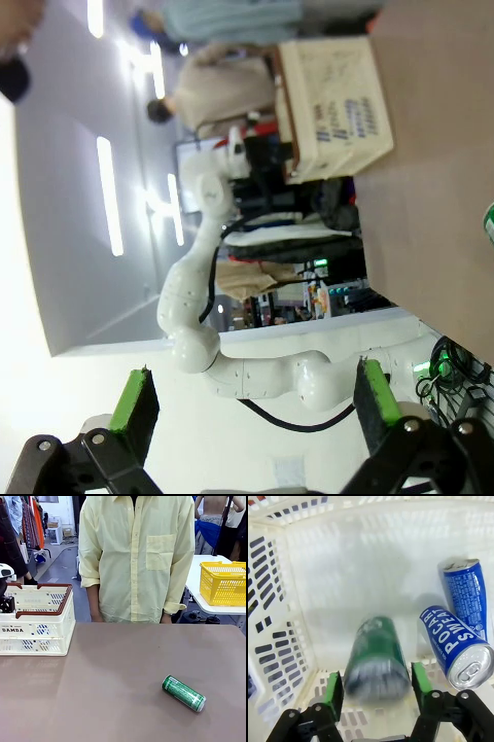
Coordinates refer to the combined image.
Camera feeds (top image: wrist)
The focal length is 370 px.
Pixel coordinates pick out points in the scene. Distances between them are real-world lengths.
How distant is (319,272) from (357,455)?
110.4 cm

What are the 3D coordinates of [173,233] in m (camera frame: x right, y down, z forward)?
(-0.913, -0.174, 4.585)

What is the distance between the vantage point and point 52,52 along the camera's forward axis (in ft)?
7.761

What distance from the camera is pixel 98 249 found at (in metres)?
2.670

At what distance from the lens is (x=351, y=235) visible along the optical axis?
1.873 meters

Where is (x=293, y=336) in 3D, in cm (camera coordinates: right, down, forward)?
(20.4, 40.0, 162.5)

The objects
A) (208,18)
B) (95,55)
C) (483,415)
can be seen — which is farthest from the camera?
(95,55)

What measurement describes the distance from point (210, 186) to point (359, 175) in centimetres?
42.9

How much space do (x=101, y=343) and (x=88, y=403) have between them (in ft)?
2.291

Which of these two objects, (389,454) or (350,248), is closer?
(389,454)

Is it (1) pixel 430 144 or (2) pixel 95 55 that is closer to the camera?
(1) pixel 430 144

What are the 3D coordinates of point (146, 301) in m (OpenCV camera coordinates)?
(-0.928, 0.508, 3.353)

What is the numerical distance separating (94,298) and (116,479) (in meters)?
2.570

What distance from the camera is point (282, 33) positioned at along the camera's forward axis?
2.069m

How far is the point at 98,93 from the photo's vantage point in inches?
125.38

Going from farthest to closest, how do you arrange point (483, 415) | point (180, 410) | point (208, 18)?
point (208, 18)
point (180, 410)
point (483, 415)

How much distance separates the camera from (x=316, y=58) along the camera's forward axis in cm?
71.9

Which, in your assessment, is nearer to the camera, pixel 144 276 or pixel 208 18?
pixel 208 18

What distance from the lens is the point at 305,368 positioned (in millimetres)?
872

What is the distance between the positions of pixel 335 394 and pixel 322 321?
36.43 inches

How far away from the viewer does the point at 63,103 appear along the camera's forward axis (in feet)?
8.144

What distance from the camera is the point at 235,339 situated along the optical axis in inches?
65.27

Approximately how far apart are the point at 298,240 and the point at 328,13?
1.421 m
